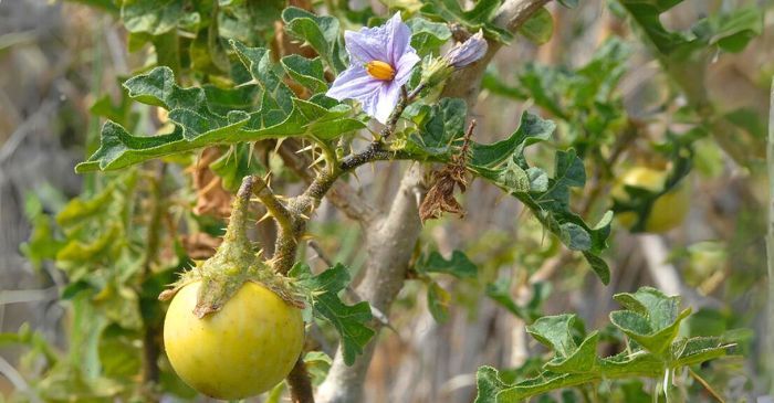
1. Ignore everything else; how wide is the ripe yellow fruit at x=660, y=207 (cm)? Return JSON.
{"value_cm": 2.6}
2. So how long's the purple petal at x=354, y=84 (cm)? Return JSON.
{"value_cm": 1.3}
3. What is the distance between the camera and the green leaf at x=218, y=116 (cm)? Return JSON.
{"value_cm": 33.3}
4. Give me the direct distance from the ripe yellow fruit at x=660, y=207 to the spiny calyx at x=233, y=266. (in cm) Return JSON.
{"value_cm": 23.7}
